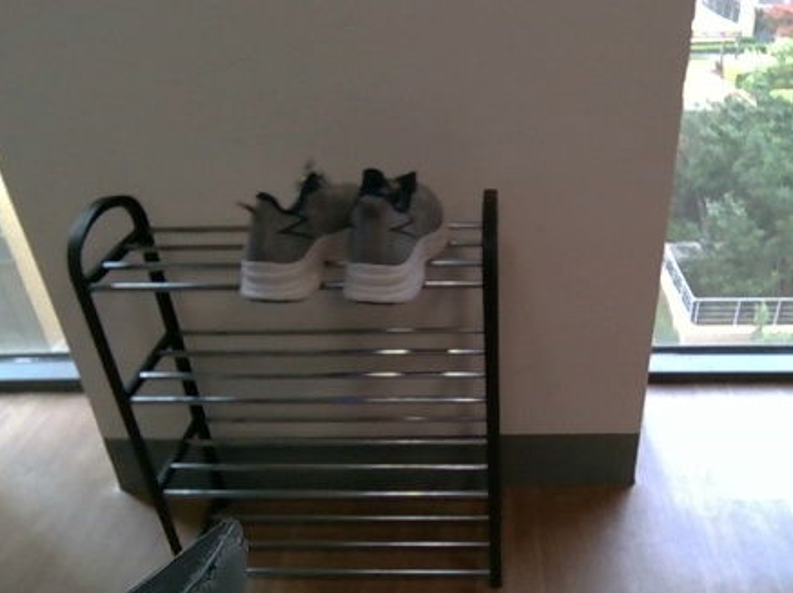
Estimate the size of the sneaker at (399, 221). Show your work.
Physical span ≈ 14.3 cm
Opposite edges: (391, 301), (405, 174)
Span in the image = sqrt((405 - 391)^2 + (301 - 174)^2) = 128 px
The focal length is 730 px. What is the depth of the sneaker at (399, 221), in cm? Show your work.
Distance from the camera = focal length * physical span / span in the image = 730 * 14.3 / 128 = 81.6 cm
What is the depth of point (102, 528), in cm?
116.2
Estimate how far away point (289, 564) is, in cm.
108.3
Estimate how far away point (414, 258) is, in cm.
80.5
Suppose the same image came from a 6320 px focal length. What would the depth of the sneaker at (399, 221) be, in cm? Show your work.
Distance from the camera = focal length * physical span / span in the image = 6320 * 14.3 / 128 = 706.1 cm
